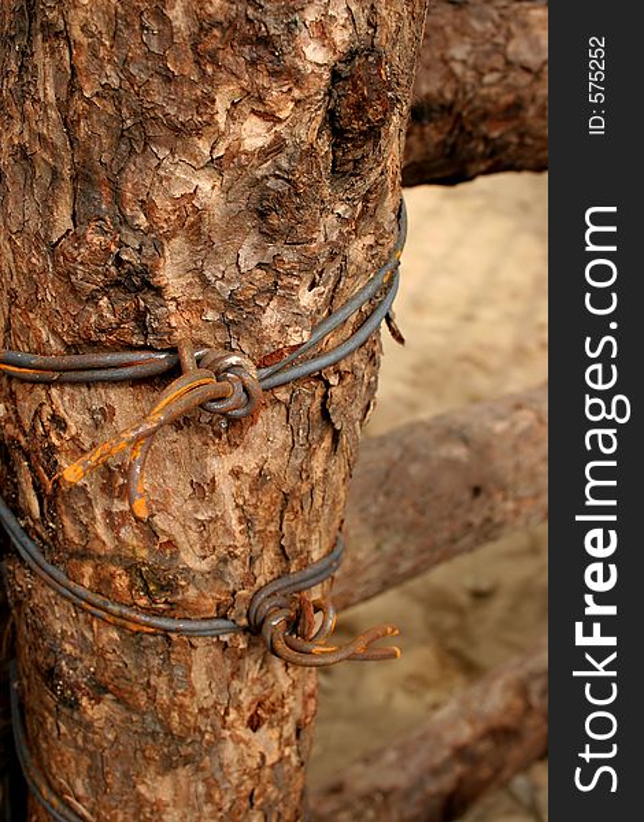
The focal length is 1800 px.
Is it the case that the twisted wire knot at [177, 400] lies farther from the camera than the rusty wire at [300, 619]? No
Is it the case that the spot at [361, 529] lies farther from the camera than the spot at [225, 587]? Yes
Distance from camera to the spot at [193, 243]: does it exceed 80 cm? No
